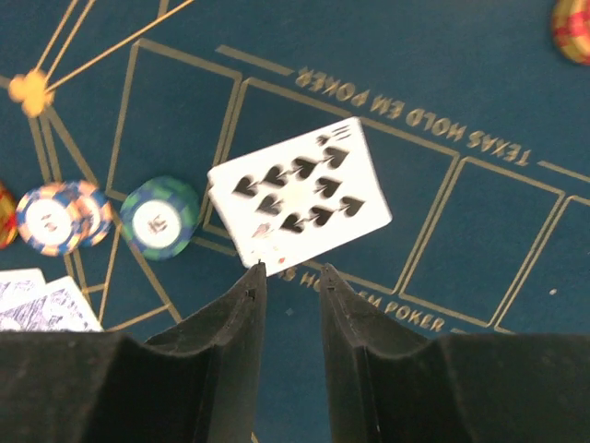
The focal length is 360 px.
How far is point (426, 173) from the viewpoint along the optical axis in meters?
0.200

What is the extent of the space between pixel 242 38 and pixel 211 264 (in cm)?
13.1

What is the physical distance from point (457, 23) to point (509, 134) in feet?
0.207

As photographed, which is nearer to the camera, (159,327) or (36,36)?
(36,36)

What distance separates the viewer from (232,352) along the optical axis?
69mm

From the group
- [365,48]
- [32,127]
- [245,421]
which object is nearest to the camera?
[245,421]

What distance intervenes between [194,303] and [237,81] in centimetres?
13.9

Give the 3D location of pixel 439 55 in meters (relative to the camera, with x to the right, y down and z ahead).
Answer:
(0.074, -0.087, 0.184)

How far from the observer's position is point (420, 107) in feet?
0.627

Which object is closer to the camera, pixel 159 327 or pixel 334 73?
pixel 334 73

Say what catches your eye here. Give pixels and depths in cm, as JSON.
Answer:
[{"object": "blue-and-orange striped chip", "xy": [55, 220], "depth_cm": 21.2}, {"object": "teal-and-white round chip", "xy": [161, 217], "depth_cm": 19.9}]

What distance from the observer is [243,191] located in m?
0.211

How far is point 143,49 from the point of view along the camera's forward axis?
0.195m

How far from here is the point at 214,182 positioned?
211mm

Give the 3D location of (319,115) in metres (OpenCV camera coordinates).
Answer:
(0.013, -0.059, 0.197)

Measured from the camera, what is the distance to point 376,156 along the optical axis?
20.0cm

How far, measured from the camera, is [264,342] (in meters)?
0.239

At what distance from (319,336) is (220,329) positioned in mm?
163
